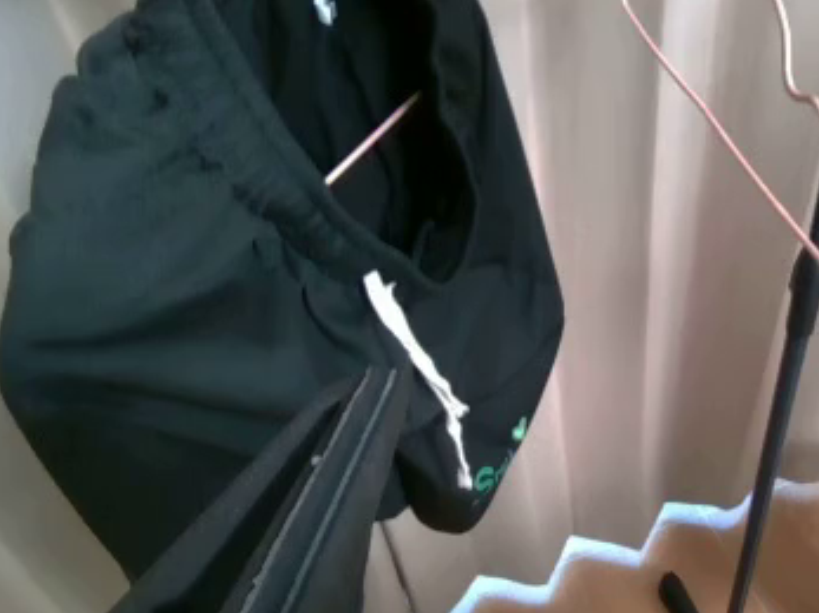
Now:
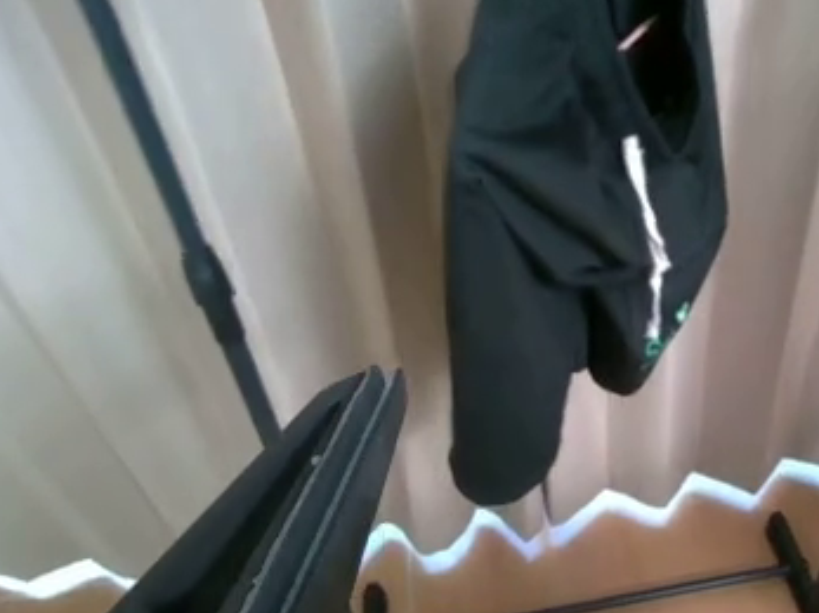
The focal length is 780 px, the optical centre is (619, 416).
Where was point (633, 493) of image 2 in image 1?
[509, 574]
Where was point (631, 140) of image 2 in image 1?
[372, 276]
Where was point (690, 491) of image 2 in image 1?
[571, 558]
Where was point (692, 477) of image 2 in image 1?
[571, 541]
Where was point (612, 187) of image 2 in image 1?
[351, 342]
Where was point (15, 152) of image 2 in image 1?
out of view
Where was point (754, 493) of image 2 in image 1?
[639, 549]
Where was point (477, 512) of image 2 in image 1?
out of view
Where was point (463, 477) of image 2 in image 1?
out of view
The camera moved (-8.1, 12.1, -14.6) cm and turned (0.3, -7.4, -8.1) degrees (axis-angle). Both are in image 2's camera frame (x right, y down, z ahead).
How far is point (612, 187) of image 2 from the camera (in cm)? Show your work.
Match in image 1: (351, 342)
Lens distortion: small
With the camera's turn undone = (351, 342) rotated by (-0.3, 7.4, 8.1) degrees = (471, 320)
Disparity in x = 471 - 612 = -141 px
Pixels from centre = 471 - 619 = -148 px
Depth = (focal length × move right - pixels from centre × move ahead) / disparity = (780 × (-8.1) - (-148) × (-14.6)) / (-141) = (-6318 - 2160.8) / (-141) = -8478.8 / (-141) = 60.1 cm
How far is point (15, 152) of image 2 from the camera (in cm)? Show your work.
Match in image 1: out of view, so can't triangulate
Estimated depth ≈ 83.8 cm
